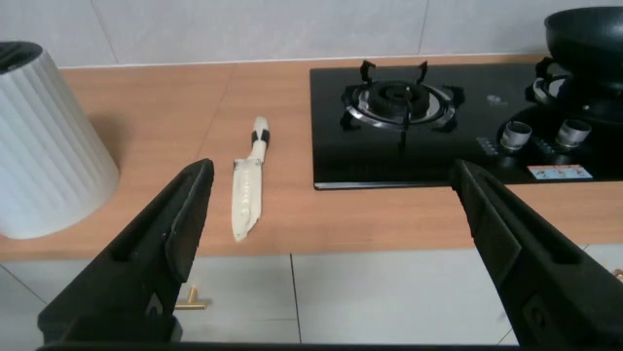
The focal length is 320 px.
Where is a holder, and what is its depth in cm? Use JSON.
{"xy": [44, 146], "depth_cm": 36.0}
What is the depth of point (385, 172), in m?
0.502
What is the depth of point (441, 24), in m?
0.829
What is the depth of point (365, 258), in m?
0.446
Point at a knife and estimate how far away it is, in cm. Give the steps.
Position in the image: (249, 185)
Endpoints: (233, 177), (261, 180)
Span in pixels = √((261 − 233)² + (180 − 177)²) = 28 px
Physical span ≈ 4.3 cm
Depth = focal length × physical span / span in pixels = 320 × 4.3 / 28 = 49.1 cm
